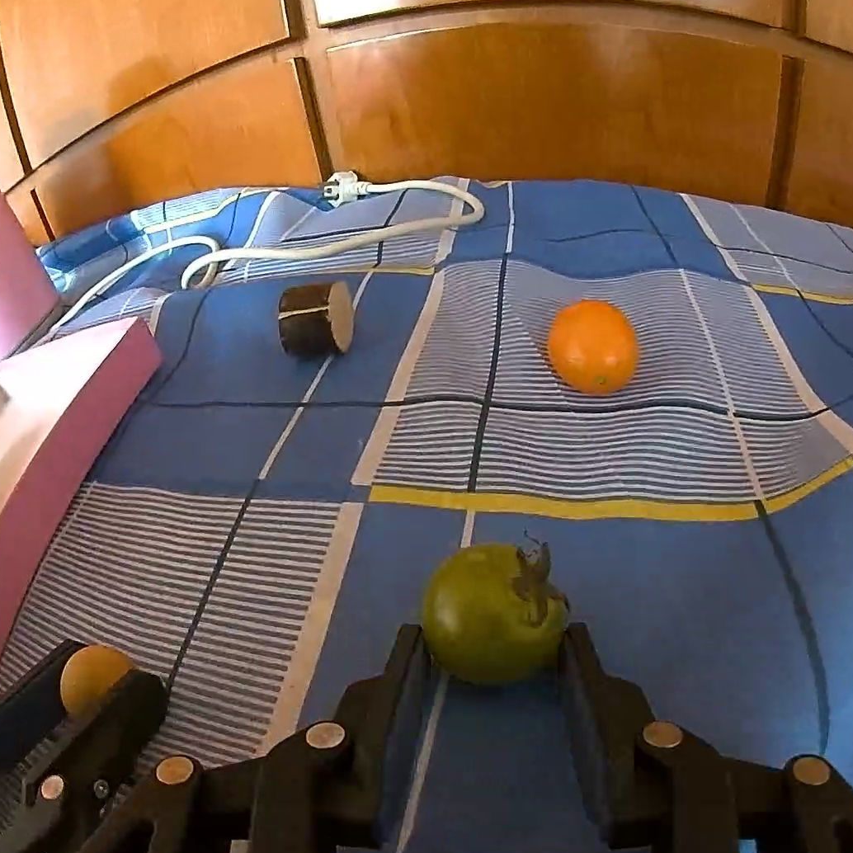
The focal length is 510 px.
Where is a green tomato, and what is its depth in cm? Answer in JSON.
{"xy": [495, 618], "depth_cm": 10.4}
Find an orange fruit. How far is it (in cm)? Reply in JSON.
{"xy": [591, 338], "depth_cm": 17.2}
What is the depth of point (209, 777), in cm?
6.7
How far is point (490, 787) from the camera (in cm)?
10.1
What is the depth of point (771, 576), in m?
0.127
